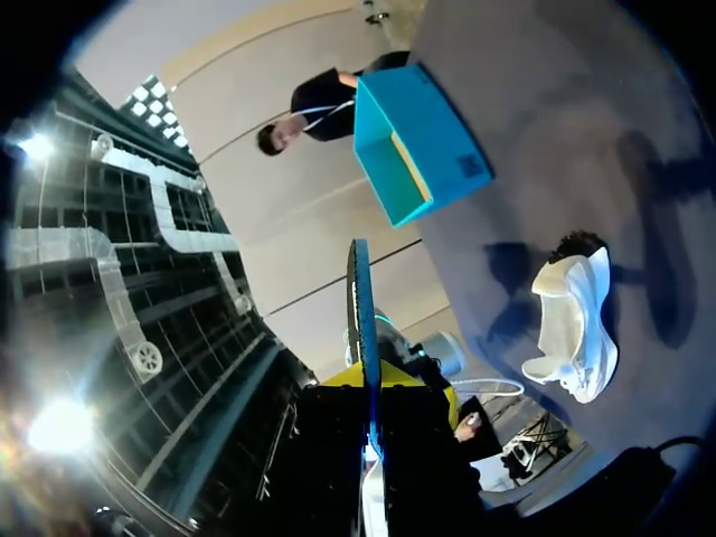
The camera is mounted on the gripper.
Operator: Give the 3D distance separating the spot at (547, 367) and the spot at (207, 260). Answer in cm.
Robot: The distance is about 661.1cm.
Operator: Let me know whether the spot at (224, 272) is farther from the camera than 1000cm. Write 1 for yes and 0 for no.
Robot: 0
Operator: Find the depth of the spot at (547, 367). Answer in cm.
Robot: Its depth is about 23.9cm.
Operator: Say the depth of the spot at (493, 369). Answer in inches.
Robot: 31.8in or so.
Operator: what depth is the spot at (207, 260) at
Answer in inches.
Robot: About 197.0in from the camera.
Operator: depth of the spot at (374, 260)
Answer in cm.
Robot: Approximately 174.4cm.
